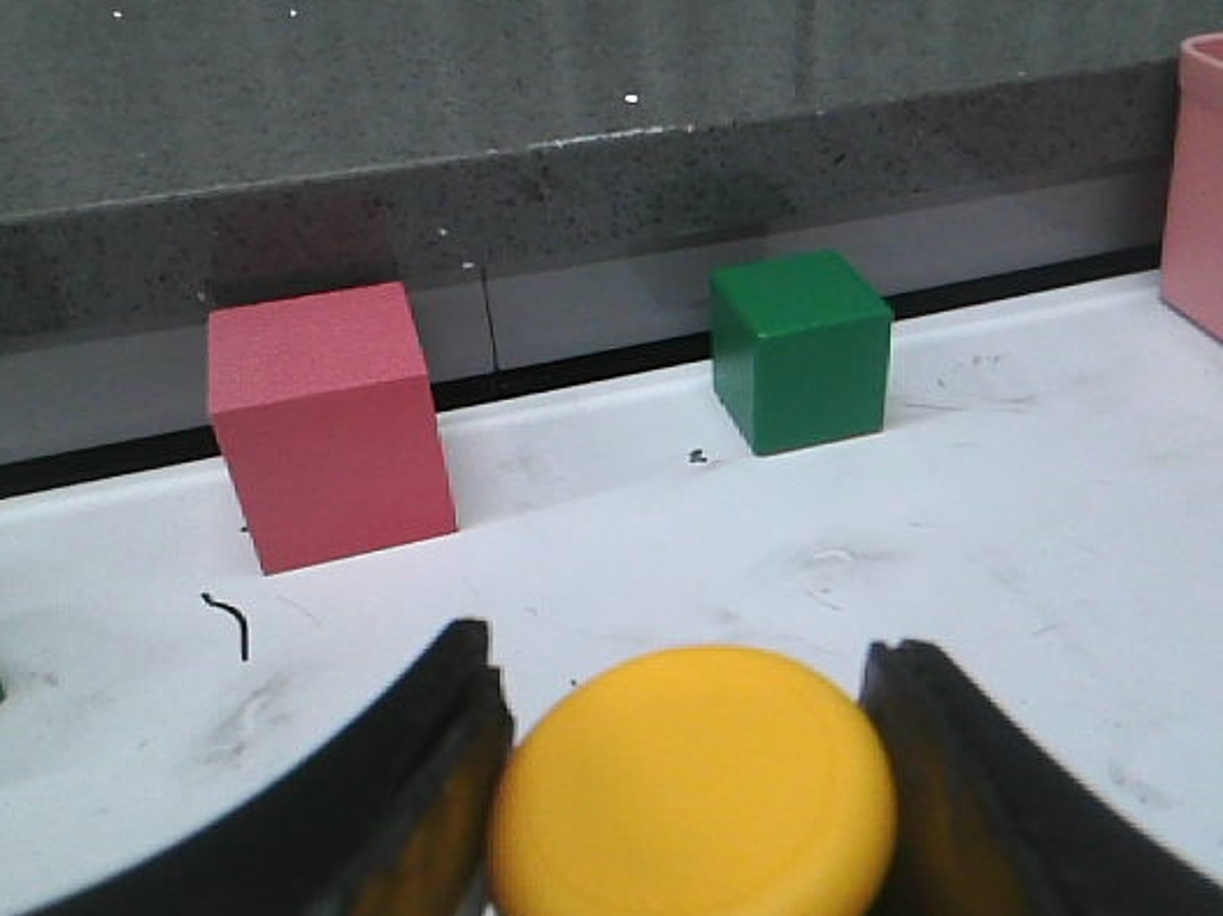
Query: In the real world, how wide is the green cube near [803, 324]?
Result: About 6.3cm
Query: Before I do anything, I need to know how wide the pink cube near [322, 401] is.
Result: About 5.8cm
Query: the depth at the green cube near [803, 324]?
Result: About 36.9cm
